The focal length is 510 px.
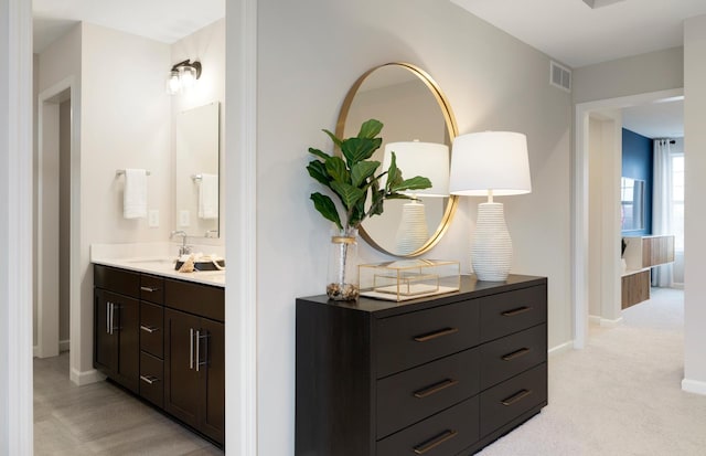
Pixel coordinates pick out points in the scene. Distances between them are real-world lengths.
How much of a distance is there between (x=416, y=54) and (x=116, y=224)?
236 centimetres

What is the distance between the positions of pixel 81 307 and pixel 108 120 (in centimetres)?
129

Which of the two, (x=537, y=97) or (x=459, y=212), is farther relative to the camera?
(x=537, y=97)

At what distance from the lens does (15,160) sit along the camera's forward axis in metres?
1.59

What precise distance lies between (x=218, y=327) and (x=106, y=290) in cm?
139

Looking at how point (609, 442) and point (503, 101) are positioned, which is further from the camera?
point (503, 101)

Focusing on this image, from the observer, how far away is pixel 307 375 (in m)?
2.12

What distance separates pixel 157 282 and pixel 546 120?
10.4ft

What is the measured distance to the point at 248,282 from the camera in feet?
6.66

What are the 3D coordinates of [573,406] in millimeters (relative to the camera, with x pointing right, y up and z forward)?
(1302, -1057, 3008)

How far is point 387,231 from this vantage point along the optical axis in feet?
8.63

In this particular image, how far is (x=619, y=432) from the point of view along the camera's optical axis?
2.65 m

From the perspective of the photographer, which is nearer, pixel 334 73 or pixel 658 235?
pixel 334 73

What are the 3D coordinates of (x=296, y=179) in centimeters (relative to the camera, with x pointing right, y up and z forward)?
(-25, 21, 221)

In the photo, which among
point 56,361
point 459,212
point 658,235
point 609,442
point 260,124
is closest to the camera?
point 260,124

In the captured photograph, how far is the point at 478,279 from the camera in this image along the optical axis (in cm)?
288

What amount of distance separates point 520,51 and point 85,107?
3.12 metres

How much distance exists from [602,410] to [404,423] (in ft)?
5.24

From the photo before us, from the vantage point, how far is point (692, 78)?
11.0 ft

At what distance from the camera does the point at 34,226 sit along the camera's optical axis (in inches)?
163

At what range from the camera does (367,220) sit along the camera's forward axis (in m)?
2.51

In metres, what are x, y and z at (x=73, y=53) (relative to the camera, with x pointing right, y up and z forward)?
(-1.97, 1.22, 3.57)

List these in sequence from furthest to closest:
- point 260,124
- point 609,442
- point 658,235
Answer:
point 658,235 → point 609,442 → point 260,124
